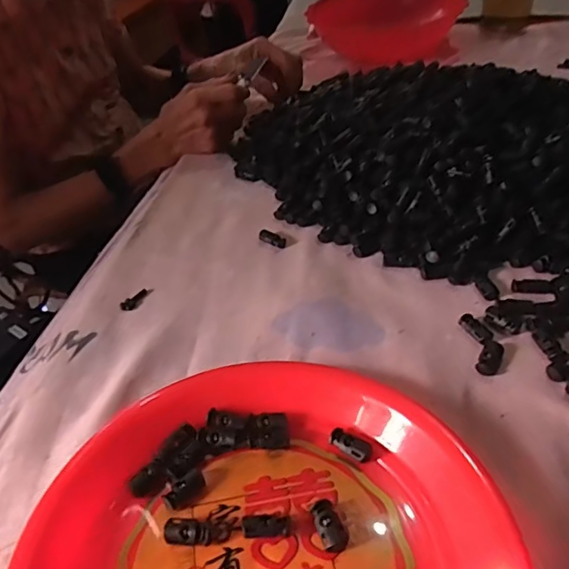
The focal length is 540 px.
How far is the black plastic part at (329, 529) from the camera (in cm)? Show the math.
Edges: (318, 500), (341, 551)
Real span ≈ 3.2 cm
Span in pixels = √((341 − 318)² + (551 − 500)²) = 56 px
Depth = focal length × real span / span in pixels = 540 × 3.2 / 56 = 30.9 cm
